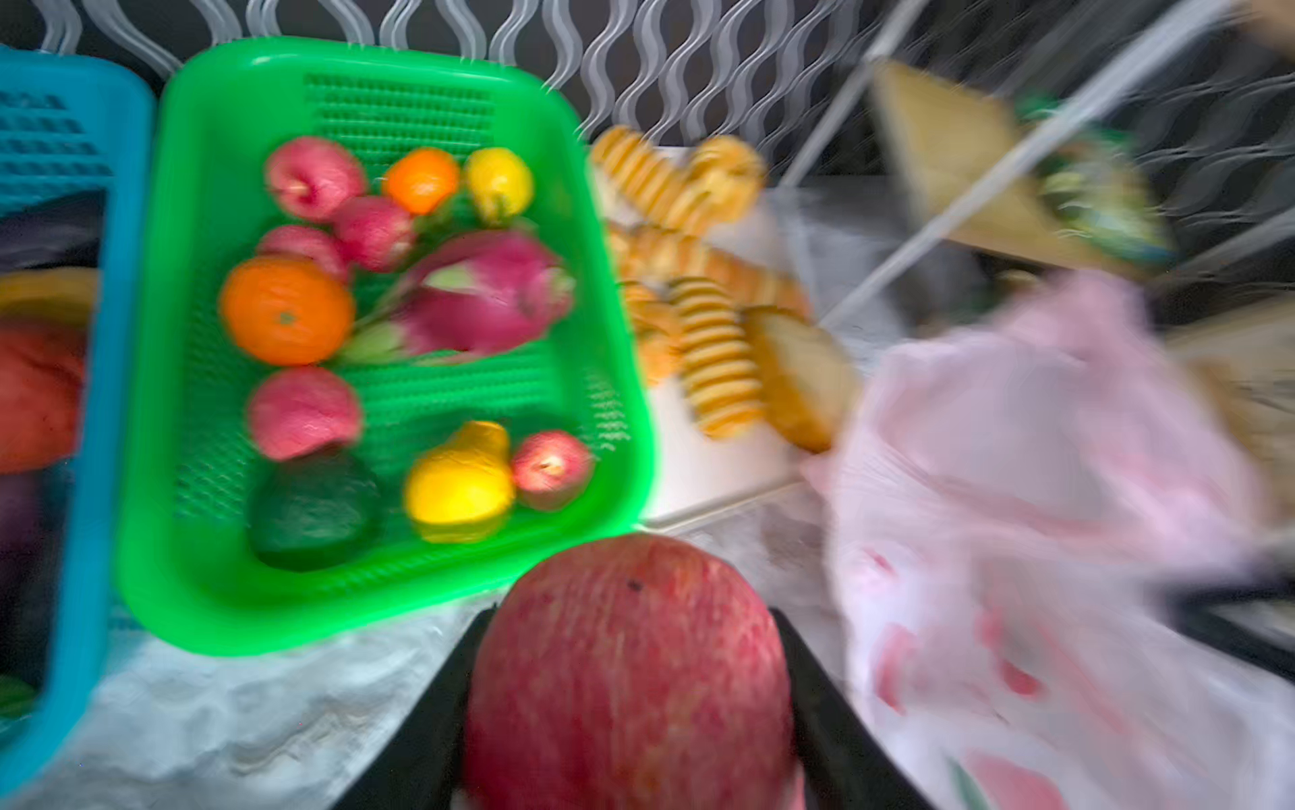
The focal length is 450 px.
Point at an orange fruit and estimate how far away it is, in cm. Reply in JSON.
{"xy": [285, 305], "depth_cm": 27.0}
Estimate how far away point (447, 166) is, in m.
0.379
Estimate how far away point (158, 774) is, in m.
0.241
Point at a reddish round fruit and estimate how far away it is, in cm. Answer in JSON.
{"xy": [631, 687], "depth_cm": 6.2}
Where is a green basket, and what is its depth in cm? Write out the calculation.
Position in the image: (253, 94)
Opposite edges: (374, 620), (425, 54)
Span in the image = √((425 − 374)² + (620 − 54)²) = 568 px
True span ≈ 37.1 cm
Distance from the camera = focal length × true span ÷ span in the image = 450 × 37.1 ÷ 568 = 29.4 cm
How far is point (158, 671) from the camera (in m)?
0.254
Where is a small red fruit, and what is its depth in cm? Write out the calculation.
Position in the image: (550, 460)
Opposite edges: (517, 450), (582, 491)
Span in the image = √((582 − 517)² + (491 − 450)²) = 77 px
True span ≈ 5.2 cm
Distance from the camera = focal length × true span ÷ span in the image = 450 × 5.2 ÷ 77 = 30.4 cm
